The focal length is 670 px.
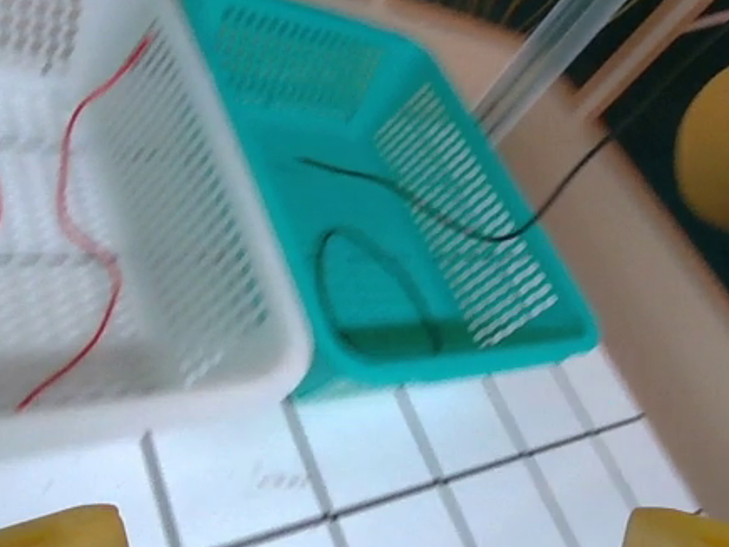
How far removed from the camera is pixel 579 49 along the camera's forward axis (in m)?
0.787

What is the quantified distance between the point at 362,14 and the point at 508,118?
0.273 meters

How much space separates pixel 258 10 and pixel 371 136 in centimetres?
17.7

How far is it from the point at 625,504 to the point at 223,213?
1.400 ft

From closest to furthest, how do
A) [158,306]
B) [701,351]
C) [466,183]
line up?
[158,306]
[466,183]
[701,351]

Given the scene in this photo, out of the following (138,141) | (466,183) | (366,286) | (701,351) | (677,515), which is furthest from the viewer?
(701,351)

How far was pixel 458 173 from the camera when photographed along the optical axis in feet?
1.972

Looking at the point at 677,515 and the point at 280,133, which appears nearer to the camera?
the point at 677,515

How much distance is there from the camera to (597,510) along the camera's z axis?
0.541 metres

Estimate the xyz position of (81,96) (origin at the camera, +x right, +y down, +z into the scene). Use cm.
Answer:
(-21.2, -13.2, 49.7)

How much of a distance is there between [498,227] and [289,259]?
25.2 cm

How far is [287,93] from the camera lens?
612 millimetres

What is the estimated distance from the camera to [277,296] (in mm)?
354

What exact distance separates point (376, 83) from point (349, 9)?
3.23 inches

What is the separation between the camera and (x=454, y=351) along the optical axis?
0.554m

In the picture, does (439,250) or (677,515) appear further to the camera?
(439,250)

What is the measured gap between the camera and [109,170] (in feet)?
1.544

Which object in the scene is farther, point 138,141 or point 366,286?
point 366,286

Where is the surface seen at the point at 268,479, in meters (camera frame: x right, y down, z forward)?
(-0.059, 0.126, 0.403)

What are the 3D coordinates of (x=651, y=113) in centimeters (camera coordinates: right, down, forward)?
(31.5, -17.6, 73.2)

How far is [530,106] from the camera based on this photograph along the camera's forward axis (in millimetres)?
847

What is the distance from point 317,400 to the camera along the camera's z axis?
45.1cm

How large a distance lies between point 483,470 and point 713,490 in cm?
33.1
